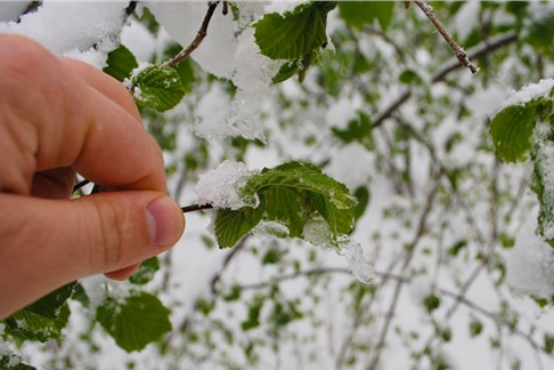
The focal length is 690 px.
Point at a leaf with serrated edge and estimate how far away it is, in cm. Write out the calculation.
Position in the image: (157, 88)
Edge pixels: (132, 85), (185, 93)
Span in the image = sqrt((185 - 132)**2 + (93 - 85)**2) = 54 px
Real span ~ 1.8 cm
Distance = focal length * real span / span in the image = 690 * 1.8 / 54 = 23.0 cm
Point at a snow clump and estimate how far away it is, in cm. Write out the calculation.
Position in the image: (226, 186)
Edge pixels: (195, 186), (258, 198)
Span in the image = sqrt((258 - 195)**2 + (198 - 186)**2) = 64 px
Real span ~ 2.1 cm
Distance = focal length * real span / span in the image = 690 * 2.1 / 64 = 22.6 cm
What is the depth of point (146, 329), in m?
0.336
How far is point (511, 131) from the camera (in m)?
0.271
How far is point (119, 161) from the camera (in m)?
0.199
